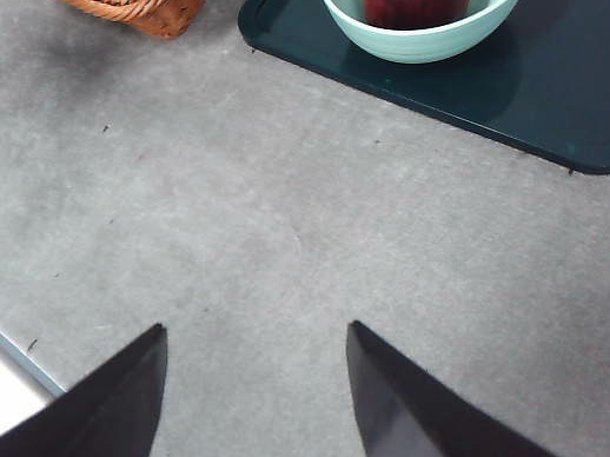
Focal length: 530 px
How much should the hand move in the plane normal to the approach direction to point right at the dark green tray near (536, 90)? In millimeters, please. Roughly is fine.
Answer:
Shift it 158 millimetres to the right and 28 millimetres up.
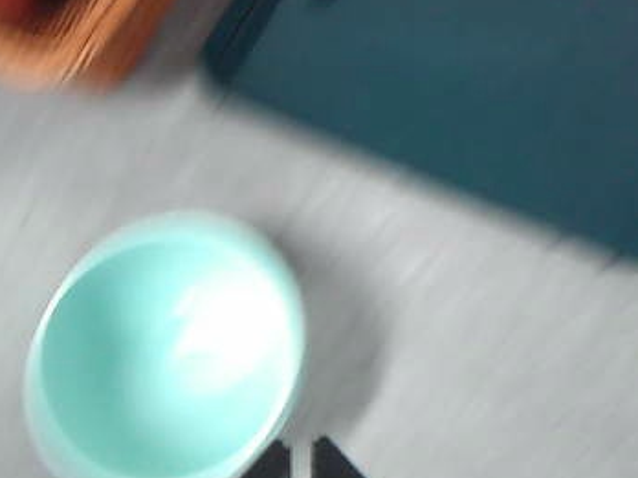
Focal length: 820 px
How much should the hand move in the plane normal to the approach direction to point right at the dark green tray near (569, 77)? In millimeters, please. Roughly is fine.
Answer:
Shift it 129 millimetres to the right and 14 millimetres up.
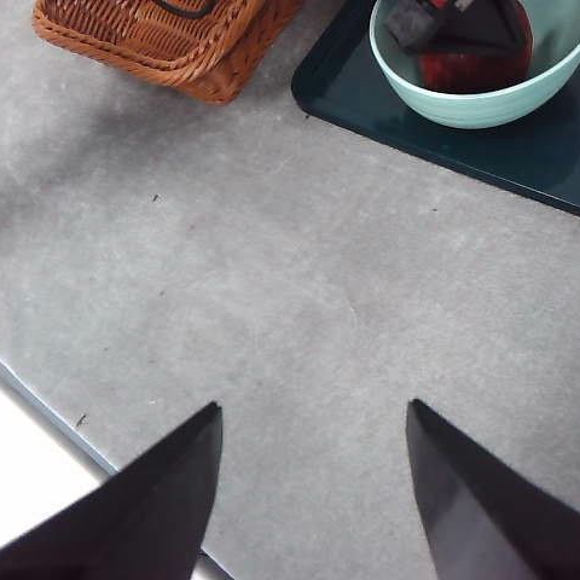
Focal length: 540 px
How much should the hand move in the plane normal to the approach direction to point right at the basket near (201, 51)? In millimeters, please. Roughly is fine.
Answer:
Shift it 68 millimetres to the left and 86 millimetres up.
